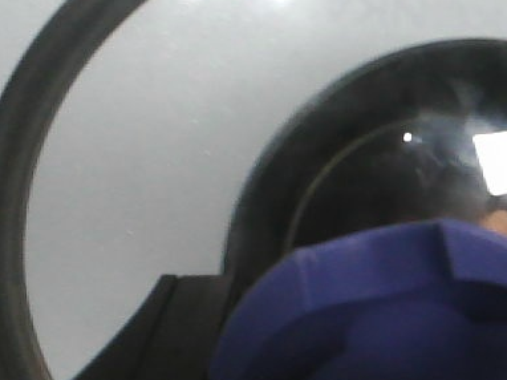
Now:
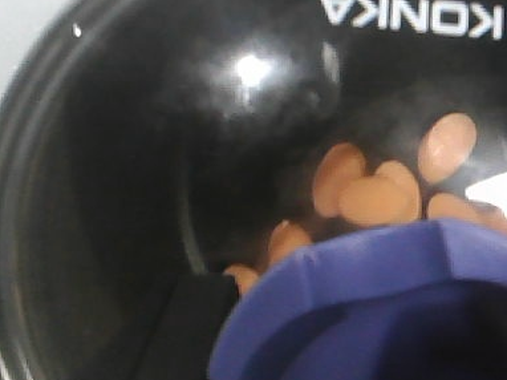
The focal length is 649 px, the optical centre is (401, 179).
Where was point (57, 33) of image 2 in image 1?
[317, 109]
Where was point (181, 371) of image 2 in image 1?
on the gripper
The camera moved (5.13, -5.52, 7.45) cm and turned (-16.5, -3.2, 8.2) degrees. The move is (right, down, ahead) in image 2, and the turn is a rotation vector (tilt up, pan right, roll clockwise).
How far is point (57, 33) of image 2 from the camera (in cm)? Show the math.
Match in image 1: (317, 109)
Lens distortion: small
Without the rotation = (317, 109) rotated by (16.5, 3.2, -8.2) degrees = (325, -79)
Parallax in x = 325 - 57 = 268 px
Pixels from centre = 325 - 401 = -76 px
Depth = (focal length * move right - pixels from centre * move ahead) / parallax = (649 * 5.13 - (-76) * 7.45) / 268 = (3329.37 - (-566.2)) / 268 = 3895.57 / 268 = 14.5 cm
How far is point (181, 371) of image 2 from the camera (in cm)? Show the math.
Match in image 1: it moves with the camera, so can't triangulate
Depth ~ 8.6 cm
